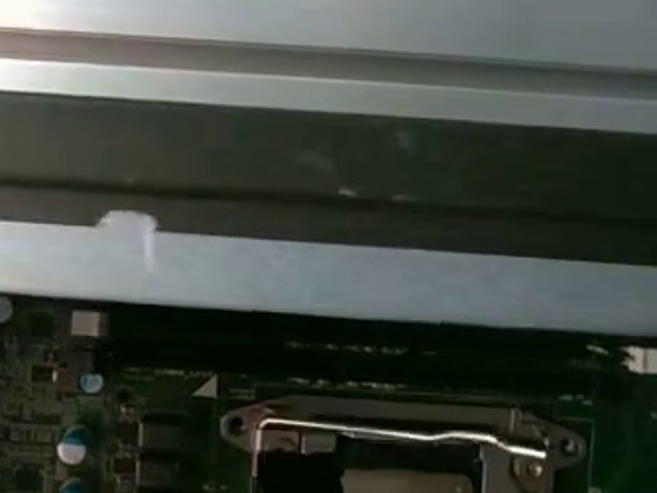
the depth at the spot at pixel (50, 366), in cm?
It's about 21.6 cm away.
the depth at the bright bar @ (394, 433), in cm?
It's about 22.5 cm away.
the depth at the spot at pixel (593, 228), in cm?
It's about 7.4 cm away.
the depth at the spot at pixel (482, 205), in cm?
It's about 7.2 cm away.
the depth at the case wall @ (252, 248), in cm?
It's about 7.1 cm away.
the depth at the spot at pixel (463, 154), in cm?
It's about 7.2 cm away.
